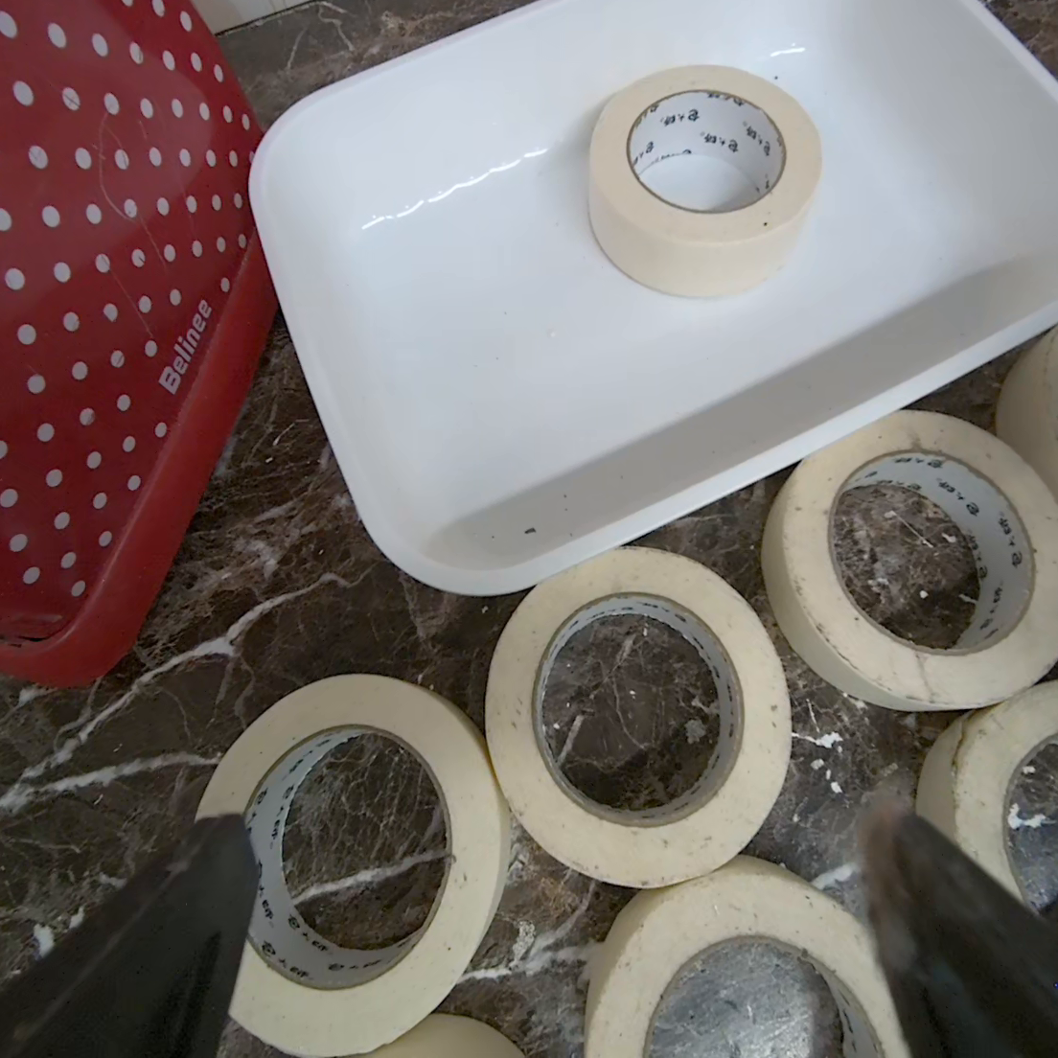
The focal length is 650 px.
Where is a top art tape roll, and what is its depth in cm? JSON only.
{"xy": [702, 137], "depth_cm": 36.4}
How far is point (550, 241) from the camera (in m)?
0.355
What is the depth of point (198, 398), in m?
0.295
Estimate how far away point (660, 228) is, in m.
0.305
